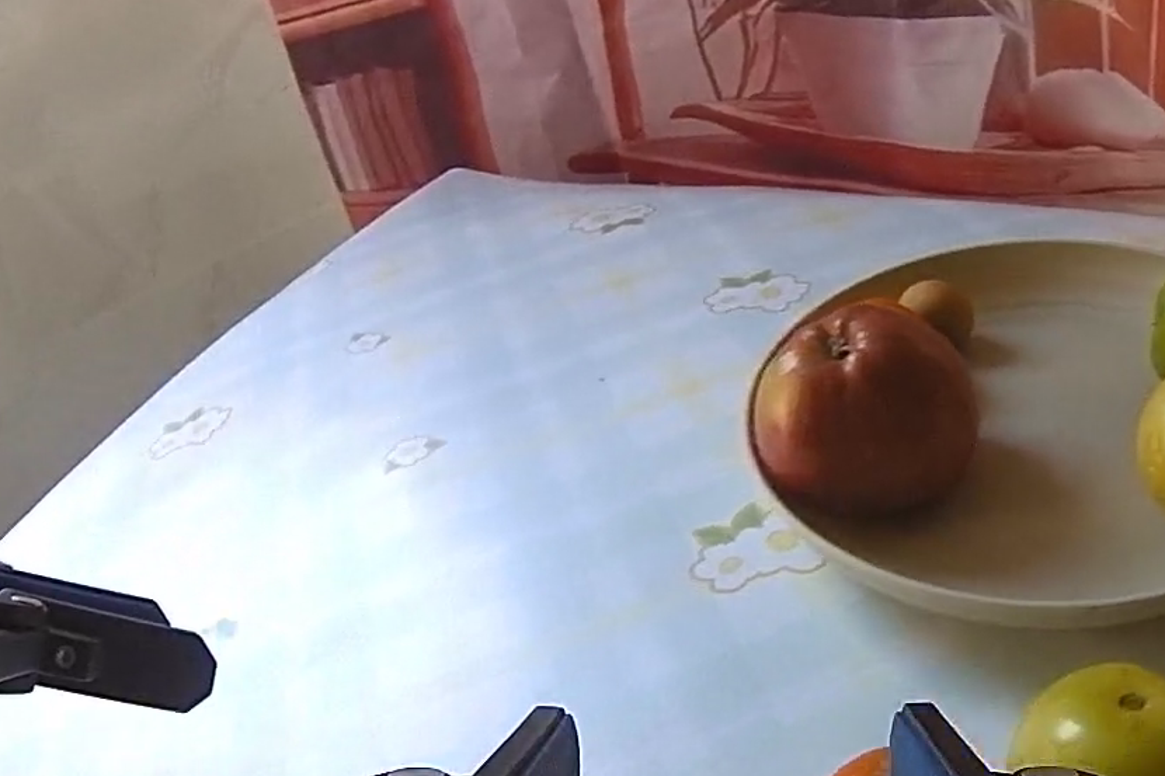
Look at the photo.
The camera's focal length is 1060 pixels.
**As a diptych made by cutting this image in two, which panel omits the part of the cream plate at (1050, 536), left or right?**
Left

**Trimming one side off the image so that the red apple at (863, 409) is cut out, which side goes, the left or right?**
Right

